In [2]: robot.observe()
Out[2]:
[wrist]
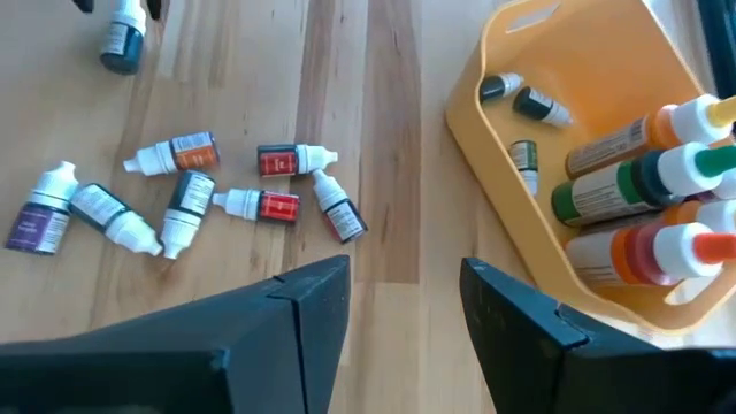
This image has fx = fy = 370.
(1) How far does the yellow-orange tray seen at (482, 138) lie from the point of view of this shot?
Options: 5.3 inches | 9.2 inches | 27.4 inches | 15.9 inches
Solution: 9.2 inches
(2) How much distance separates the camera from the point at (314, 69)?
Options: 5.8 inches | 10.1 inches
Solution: 10.1 inches
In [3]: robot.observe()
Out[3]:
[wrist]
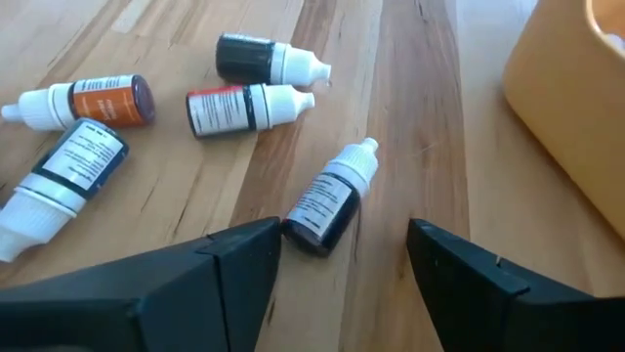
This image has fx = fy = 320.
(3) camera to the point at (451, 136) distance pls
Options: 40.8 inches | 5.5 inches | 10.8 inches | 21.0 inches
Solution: 5.5 inches
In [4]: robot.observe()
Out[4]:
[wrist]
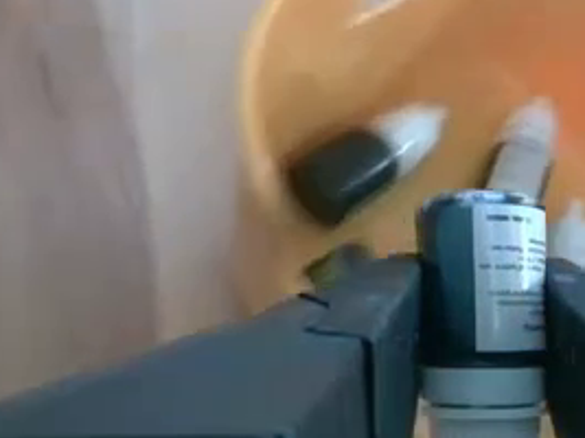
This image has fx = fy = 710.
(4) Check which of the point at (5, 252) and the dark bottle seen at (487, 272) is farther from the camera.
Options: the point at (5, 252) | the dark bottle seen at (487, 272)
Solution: the point at (5, 252)
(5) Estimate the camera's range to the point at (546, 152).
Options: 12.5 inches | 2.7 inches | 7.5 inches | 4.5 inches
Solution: 7.5 inches
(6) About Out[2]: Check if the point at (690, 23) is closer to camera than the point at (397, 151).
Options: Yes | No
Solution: No
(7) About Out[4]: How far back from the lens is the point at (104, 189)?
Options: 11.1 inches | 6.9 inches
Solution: 6.9 inches
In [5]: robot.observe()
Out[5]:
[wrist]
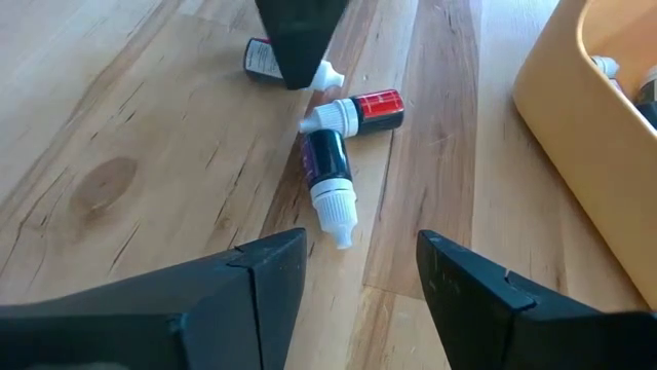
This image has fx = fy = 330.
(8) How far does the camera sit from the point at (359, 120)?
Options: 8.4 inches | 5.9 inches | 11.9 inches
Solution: 5.9 inches
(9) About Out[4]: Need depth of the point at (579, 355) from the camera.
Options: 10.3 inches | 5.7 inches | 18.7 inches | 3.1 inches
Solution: 3.1 inches
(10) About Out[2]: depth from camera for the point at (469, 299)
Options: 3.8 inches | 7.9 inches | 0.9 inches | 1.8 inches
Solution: 3.8 inches
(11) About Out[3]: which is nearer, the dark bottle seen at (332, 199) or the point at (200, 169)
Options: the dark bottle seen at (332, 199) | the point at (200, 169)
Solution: the dark bottle seen at (332, 199)
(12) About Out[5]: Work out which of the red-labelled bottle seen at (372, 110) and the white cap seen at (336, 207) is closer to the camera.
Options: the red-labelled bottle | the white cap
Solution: the white cap
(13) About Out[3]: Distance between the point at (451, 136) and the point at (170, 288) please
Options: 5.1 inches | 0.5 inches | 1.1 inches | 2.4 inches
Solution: 5.1 inches
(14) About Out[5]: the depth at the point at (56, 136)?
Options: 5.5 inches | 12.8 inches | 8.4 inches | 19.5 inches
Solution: 5.5 inches
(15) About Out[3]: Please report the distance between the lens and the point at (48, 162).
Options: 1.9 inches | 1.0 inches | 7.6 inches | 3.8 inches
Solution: 3.8 inches
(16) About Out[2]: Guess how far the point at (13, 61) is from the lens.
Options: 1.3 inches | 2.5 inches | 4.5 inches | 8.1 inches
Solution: 8.1 inches
